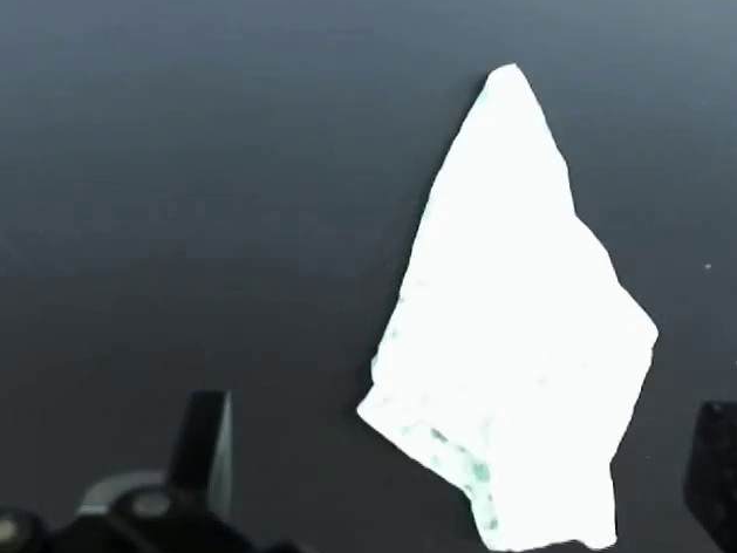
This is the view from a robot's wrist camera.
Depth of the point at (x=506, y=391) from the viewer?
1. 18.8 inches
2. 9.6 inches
1
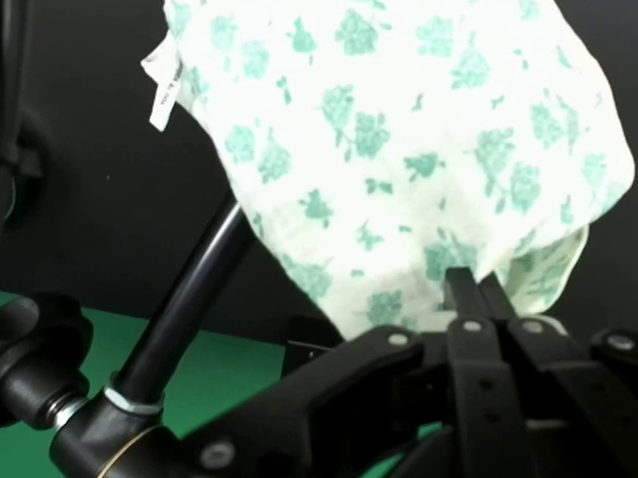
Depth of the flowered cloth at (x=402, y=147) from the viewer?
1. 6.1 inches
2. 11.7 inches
1
